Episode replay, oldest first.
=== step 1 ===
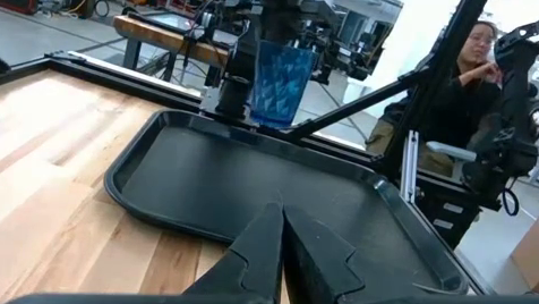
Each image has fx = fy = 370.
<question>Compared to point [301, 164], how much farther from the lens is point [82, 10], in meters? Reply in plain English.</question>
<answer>Point [82, 10] is more remote from the camera than point [301, 164] by 4.311 m.</answer>
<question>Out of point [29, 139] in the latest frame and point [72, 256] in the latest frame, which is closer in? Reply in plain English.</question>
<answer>Between point [29, 139] in the latest frame and point [72, 256] in the latest frame, the one that comes first in depth is point [72, 256] in the latest frame.</answer>
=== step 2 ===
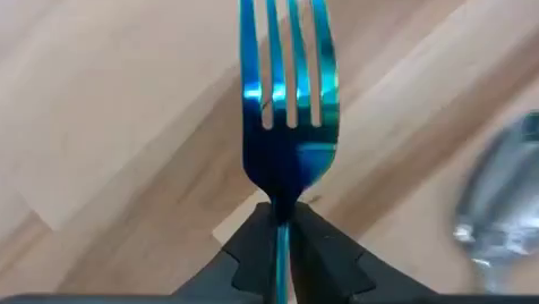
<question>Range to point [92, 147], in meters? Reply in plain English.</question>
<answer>The camera is separated from point [92, 147] by 0.146 m.</answer>
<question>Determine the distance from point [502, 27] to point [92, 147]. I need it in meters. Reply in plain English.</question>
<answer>A string stretched from point [502, 27] to point [92, 147] would measure 0.175 m.</answer>
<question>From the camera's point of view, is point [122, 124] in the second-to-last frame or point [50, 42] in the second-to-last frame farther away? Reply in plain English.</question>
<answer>As for point [50, 42] in the second-to-last frame and point [122, 124] in the second-to-last frame, the farther away is point [50, 42] in the second-to-last frame.</answer>
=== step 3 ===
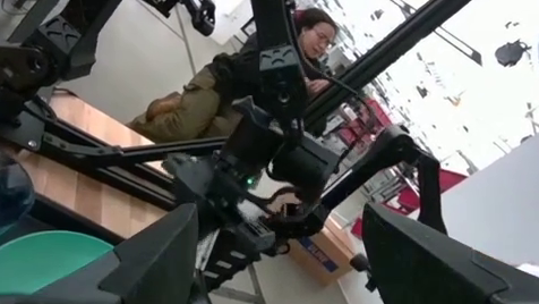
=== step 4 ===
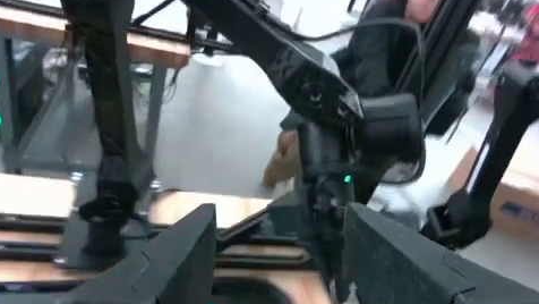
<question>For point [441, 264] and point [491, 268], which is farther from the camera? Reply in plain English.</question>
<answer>Of point [441, 264] and point [491, 268], the more remote from the camera is point [491, 268].</answer>
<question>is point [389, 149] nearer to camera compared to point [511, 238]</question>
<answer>Yep</answer>
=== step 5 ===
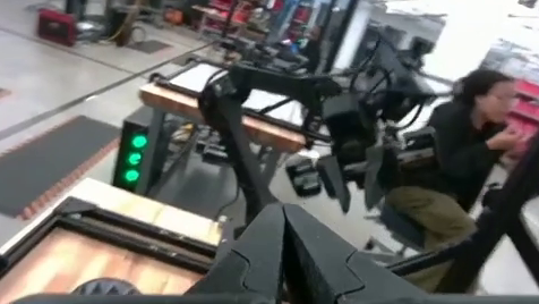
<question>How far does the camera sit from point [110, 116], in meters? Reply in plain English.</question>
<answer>The camera is separated from point [110, 116] by 3.281 m.</answer>
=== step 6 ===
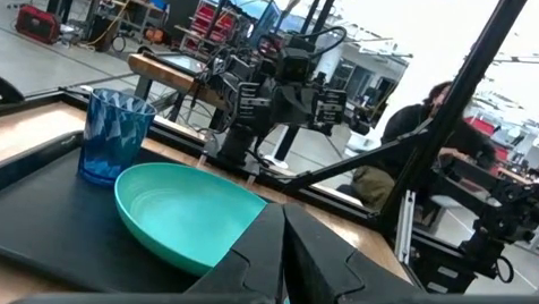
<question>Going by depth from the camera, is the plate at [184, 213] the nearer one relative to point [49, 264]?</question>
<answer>Nope</answer>
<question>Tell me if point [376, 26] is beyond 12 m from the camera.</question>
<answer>Nope</answer>
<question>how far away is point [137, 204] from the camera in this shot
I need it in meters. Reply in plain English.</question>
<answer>The estimated depth of point [137, 204] from the camera is 0.456 m.</answer>
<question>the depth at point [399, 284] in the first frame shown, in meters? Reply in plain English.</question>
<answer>Point [399, 284] in the first frame shown is at a depth of 0.063 m.</answer>
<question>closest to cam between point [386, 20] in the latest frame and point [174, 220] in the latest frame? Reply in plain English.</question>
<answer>Looking at point [386, 20] in the latest frame and point [174, 220] in the latest frame, what sits nearer the lens is point [174, 220] in the latest frame.</answer>
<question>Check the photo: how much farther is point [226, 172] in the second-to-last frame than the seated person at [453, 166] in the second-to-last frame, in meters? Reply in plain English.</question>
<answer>How much farther point [226, 172] in the second-to-last frame is than the seated person at [453, 166] in the second-to-last frame from the camera: 0.875 m.</answer>
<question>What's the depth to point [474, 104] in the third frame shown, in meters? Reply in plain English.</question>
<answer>The picture puts point [474, 104] in the third frame shown at a depth of 4.143 m.</answer>
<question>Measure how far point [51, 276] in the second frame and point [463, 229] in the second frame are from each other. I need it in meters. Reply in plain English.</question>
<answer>The direct distance between point [51, 276] in the second frame and point [463, 229] in the second frame works out to 0.173 m.</answer>
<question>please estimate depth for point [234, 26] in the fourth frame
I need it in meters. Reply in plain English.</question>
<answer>The distance between the lens and point [234, 26] in the fourth frame is 0.359 m.</answer>
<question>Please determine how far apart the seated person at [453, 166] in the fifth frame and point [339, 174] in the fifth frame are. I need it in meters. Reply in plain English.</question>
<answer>The direct distance between the seated person at [453, 166] in the fifth frame and point [339, 174] in the fifth frame works out to 1.553 m.</answer>
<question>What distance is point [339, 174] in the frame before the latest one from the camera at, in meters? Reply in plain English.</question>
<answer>From where the picture was taken, point [339, 174] in the frame before the latest one is about 0.444 m away.</answer>
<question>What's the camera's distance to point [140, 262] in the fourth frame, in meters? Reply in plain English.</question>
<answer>As far as I can tell, point [140, 262] in the fourth frame is 0.067 m from the camera.</answer>
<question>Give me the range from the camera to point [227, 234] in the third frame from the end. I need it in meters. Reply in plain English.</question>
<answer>From the lens, point [227, 234] in the third frame from the end is about 0.562 m away.</answer>
